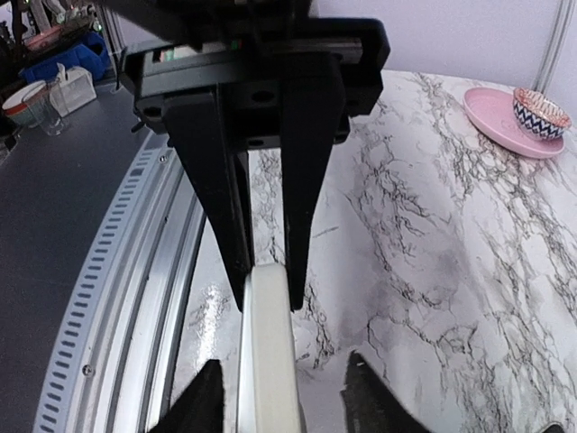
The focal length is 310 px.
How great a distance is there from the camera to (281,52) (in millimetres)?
93

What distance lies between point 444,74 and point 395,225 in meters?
0.518

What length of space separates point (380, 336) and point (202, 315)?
14.6 cm

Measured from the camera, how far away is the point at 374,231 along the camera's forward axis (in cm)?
29.7

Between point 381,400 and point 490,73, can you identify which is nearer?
point 381,400

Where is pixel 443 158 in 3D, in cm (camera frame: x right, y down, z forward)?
(21.3, -7.4, 36.8)

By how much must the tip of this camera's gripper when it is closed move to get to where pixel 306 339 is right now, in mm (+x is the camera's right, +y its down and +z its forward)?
(19, 46, 136)

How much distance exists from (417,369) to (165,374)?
198mm

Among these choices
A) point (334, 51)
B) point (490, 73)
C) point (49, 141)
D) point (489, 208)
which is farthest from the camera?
point (490, 73)

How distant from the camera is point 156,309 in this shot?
9.94 inches

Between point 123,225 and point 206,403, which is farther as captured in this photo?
point 123,225

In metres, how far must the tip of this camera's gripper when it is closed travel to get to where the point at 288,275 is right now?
0.036

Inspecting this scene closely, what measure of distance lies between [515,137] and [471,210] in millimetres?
223

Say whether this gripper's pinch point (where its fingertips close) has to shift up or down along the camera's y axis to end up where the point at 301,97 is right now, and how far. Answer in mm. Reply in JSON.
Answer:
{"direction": "up", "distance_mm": 88}

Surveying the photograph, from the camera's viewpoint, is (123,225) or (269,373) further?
(123,225)

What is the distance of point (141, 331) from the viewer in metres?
0.238

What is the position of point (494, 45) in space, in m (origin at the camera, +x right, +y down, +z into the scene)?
(0.493, -0.390, 0.527)

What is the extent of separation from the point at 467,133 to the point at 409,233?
0.240 m

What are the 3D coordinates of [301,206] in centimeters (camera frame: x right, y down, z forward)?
(0.7, -0.3, 10.5)

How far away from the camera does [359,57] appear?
0.326ft

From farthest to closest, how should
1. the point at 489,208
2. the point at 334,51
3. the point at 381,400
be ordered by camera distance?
the point at 489,208 > the point at 334,51 > the point at 381,400

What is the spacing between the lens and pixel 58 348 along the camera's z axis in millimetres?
222

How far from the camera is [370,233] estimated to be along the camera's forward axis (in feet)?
0.967

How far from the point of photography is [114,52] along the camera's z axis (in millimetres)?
555

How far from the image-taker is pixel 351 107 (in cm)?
13.2

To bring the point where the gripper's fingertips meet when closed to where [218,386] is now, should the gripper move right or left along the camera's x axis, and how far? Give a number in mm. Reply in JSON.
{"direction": "left", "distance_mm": 19}

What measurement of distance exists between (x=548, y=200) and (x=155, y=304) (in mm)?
485
